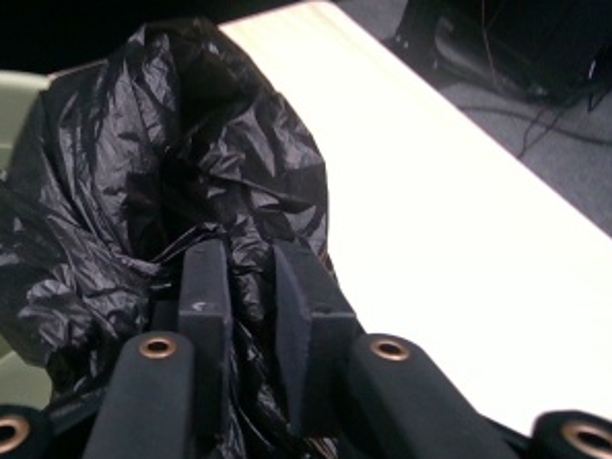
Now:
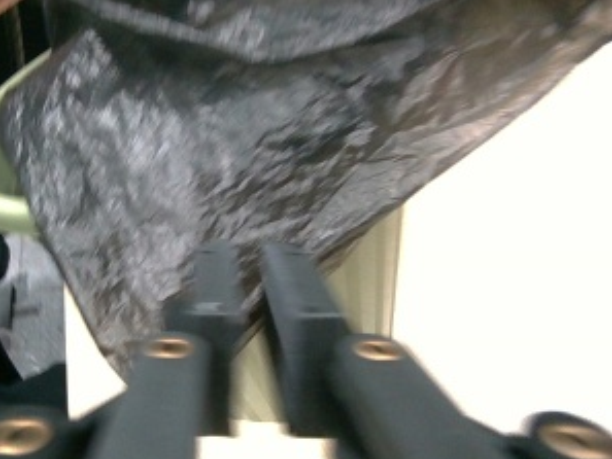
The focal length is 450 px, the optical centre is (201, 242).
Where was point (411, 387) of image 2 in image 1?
on the gripper
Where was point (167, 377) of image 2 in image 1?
on the gripper
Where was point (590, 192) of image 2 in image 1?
[390, 329]
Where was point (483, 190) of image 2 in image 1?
hidden
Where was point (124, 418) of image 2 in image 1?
on the gripper
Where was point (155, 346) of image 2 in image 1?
on the gripper
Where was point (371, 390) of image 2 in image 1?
on the gripper
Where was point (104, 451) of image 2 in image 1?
on the gripper
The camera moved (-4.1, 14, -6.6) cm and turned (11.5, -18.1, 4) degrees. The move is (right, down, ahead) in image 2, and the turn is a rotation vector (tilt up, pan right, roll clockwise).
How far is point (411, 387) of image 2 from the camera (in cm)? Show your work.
In image 1: it moves with the camera, so can't triangulate
Depth ~ 6.1 cm
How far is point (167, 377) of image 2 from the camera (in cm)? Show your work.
In image 1: it moves with the camera, so can't triangulate
Depth ~ 6.5 cm
